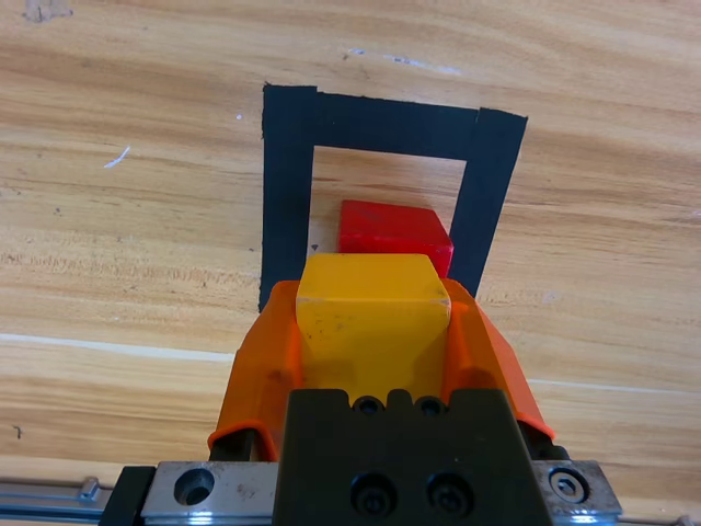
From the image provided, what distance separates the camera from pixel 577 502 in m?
0.075

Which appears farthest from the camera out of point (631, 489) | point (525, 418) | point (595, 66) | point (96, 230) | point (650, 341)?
point (631, 489)

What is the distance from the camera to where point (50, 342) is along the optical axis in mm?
216

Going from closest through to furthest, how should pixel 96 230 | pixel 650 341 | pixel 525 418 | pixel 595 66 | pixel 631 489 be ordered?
pixel 525 418, pixel 595 66, pixel 96 230, pixel 650 341, pixel 631 489

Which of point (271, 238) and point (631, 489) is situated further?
point (631, 489)

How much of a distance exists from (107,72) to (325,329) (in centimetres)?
12.9

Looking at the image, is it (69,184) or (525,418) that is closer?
(525,418)

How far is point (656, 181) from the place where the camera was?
0.179 metres

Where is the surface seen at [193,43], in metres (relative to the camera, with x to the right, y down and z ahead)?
(-0.057, -0.083, 0.154)

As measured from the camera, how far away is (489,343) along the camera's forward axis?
0.109 meters

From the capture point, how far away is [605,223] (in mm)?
188

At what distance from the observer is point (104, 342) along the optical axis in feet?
0.708

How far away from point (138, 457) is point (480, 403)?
0.812 ft

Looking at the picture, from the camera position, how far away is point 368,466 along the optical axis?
69mm

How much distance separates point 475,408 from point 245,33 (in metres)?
0.146

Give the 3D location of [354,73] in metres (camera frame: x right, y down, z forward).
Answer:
(0.002, -0.074, 0.159)

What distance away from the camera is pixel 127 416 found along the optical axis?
0.789 feet

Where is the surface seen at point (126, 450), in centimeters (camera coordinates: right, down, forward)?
(-13.3, 10.6, 25.3)

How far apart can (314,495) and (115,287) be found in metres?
0.175

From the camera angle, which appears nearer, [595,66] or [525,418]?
[525,418]

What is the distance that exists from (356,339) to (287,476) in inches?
2.22

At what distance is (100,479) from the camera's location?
26.5cm

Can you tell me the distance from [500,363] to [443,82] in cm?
11.0
